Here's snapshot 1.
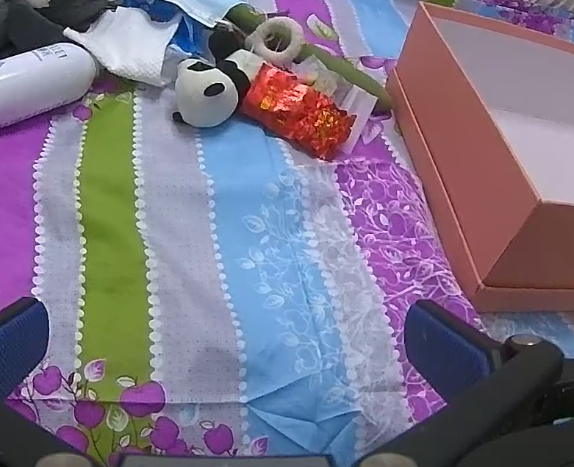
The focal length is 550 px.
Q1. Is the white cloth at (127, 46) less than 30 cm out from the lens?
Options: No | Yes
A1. No

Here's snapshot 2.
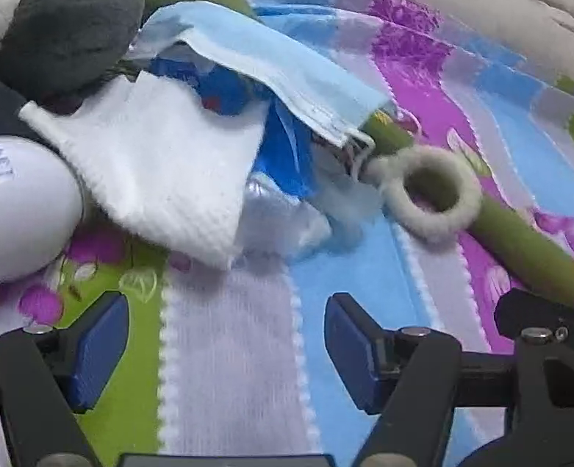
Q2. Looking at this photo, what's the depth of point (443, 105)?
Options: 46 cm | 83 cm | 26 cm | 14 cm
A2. 46 cm

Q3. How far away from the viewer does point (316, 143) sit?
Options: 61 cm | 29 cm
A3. 29 cm

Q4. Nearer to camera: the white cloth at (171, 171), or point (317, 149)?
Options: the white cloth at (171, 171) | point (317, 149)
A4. the white cloth at (171, 171)

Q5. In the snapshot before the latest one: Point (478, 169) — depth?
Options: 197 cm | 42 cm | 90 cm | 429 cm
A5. 42 cm

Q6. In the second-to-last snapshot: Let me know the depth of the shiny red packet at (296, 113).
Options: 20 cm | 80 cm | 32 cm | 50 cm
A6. 50 cm

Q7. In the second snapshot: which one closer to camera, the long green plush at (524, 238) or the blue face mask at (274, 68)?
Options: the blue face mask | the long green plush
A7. the blue face mask

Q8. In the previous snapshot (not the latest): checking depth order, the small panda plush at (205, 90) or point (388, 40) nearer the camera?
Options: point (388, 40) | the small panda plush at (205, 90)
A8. the small panda plush at (205, 90)

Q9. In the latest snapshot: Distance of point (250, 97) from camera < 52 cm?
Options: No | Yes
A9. Yes

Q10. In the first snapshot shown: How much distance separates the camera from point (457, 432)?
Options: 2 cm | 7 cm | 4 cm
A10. 7 cm

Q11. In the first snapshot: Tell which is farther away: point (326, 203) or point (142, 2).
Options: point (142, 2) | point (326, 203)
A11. point (142, 2)

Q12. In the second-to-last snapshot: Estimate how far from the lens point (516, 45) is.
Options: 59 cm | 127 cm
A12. 59 cm

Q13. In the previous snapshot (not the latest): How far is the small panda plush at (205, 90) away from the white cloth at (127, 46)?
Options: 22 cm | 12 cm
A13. 12 cm

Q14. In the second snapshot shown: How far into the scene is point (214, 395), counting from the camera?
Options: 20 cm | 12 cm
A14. 20 cm

